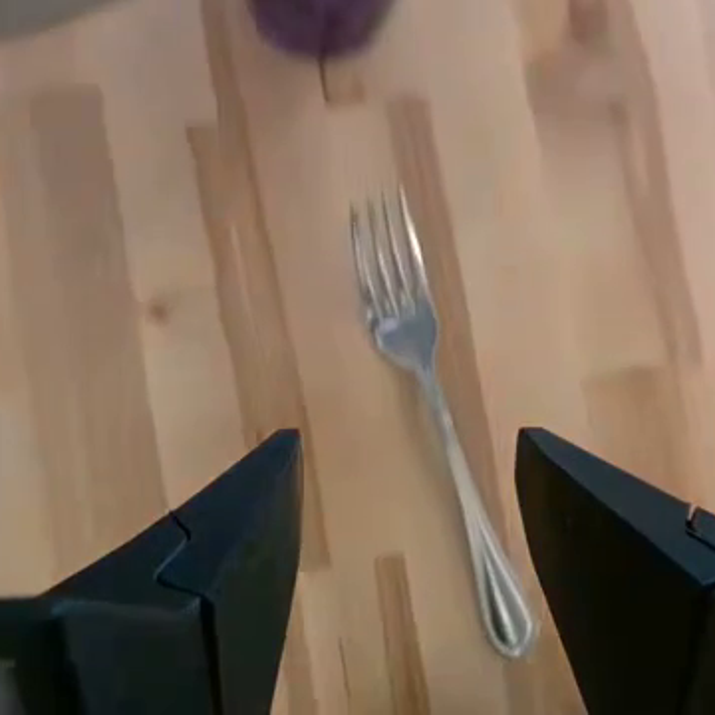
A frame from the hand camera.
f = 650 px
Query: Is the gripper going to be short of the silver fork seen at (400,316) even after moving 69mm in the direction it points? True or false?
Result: true
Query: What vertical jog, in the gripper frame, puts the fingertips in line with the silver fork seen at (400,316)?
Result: 23mm down
